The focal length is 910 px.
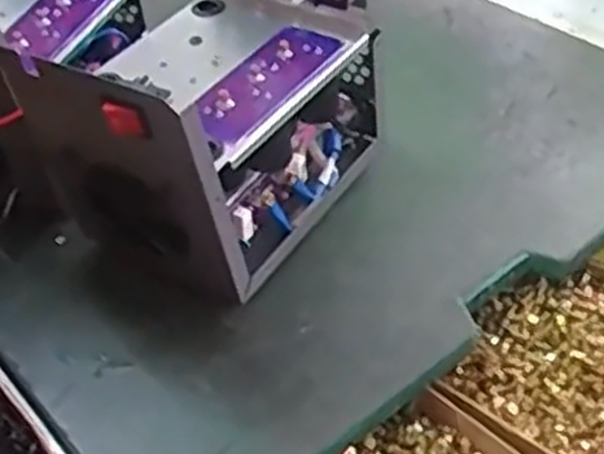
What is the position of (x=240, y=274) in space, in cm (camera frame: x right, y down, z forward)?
(-4.2, 3.2, 61.8)

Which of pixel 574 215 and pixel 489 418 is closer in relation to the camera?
pixel 489 418

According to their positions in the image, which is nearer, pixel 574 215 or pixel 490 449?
pixel 490 449

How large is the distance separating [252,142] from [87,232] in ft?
0.599

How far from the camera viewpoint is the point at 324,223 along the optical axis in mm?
686

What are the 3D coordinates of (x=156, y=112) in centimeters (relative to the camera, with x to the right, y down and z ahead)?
(-8.3, -6.6, 51.7)

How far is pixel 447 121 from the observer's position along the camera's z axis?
785 millimetres

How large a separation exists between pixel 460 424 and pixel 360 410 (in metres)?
0.079

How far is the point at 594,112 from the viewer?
0.785m

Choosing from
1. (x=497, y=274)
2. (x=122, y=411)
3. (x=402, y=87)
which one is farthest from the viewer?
(x=402, y=87)

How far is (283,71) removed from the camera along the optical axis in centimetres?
63.2

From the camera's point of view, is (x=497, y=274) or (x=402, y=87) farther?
(x=402, y=87)

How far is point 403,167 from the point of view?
72.9cm

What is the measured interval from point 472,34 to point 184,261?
415mm

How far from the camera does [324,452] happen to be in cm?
56.3

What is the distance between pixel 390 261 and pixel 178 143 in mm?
198

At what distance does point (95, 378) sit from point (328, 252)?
0.186 m

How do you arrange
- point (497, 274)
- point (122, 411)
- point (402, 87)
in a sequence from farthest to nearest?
point (402, 87)
point (497, 274)
point (122, 411)

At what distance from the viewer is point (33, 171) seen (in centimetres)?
68.0

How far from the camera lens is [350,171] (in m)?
0.718

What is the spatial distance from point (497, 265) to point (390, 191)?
0.347 feet

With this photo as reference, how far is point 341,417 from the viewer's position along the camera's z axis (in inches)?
22.46

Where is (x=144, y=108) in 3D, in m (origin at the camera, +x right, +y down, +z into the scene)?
(-0.090, -0.068, 0.516)
